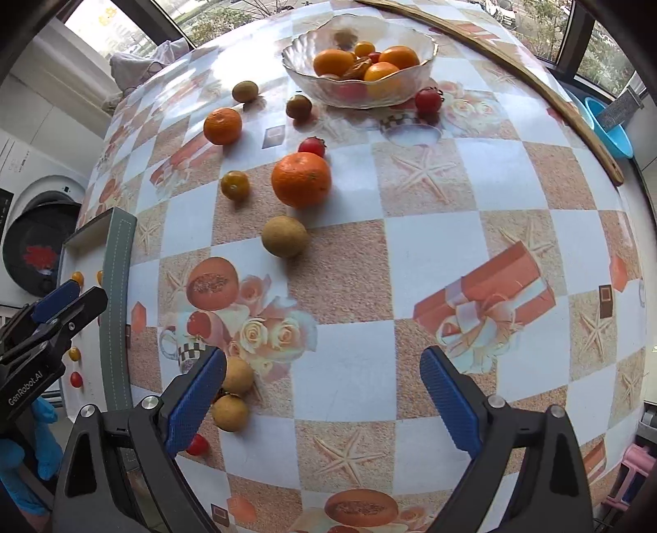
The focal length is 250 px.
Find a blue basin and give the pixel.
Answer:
(619, 142)

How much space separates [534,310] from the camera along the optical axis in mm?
118

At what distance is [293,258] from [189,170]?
155 mm

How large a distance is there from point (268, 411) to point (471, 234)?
0.177 metres

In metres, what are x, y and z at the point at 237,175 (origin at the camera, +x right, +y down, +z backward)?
(-0.063, -0.078, -0.168)

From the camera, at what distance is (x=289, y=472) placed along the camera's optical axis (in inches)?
5.53

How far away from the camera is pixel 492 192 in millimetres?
136

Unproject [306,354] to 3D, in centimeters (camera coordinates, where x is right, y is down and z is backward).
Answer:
(-0.9, 4.6, -15.2)

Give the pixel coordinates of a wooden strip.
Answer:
[534,82]

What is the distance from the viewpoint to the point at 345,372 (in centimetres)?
14.5

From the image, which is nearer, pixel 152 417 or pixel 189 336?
pixel 152 417

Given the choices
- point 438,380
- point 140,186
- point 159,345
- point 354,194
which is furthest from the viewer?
point 140,186

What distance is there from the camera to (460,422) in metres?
0.067

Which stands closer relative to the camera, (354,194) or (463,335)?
(463,335)

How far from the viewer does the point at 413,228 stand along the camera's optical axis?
0.148m

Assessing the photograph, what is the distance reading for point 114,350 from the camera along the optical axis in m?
0.181

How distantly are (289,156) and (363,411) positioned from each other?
0.543ft

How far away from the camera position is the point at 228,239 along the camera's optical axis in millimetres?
182

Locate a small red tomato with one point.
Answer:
(197, 444)

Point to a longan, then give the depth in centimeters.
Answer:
(285, 237), 14.4 centimeters

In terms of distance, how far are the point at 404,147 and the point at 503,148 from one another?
0.272ft
